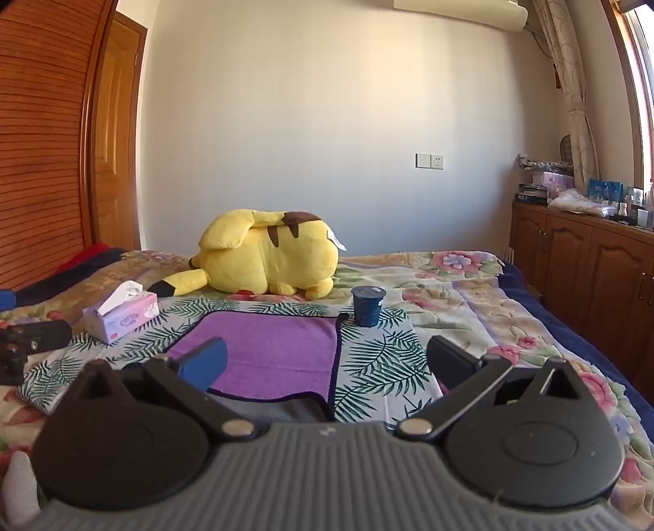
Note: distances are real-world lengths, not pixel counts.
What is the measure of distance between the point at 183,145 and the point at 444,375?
203.5cm

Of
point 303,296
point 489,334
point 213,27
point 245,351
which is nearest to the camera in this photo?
point 245,351

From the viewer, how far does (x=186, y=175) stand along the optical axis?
173.6 cm

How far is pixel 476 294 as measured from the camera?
2.544 feet

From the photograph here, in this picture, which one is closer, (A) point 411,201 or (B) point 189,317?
(B) point 189,317

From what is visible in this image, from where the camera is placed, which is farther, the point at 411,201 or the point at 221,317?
the point at 411,201

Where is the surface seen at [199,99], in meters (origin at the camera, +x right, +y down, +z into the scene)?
(-0.826, -1.079, 1.589)

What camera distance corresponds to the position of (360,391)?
0.389 m

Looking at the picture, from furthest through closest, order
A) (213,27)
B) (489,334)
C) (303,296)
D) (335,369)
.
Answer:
(213,27), (303,296), (489,334), (335,369)

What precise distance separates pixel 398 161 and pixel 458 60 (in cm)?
80.9

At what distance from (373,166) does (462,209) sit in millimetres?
598

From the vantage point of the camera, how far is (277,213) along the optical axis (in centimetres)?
79.1

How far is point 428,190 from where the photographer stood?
167.4 centimetres

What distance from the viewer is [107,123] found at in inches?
52.12

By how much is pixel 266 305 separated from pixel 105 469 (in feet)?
2.115

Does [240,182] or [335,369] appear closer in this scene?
[335,369]

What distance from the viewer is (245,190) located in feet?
5.744

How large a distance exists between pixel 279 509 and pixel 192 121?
2.064m

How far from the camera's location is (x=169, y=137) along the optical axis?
1666 millimetres

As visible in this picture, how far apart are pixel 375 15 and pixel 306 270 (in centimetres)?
173.2

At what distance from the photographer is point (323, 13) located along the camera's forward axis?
139.3 centimetres

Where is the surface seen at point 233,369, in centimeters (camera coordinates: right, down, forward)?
(-14.3, 15.1, 42.1)

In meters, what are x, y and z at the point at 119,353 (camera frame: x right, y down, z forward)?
(-0.368, 0.148, 0.424)
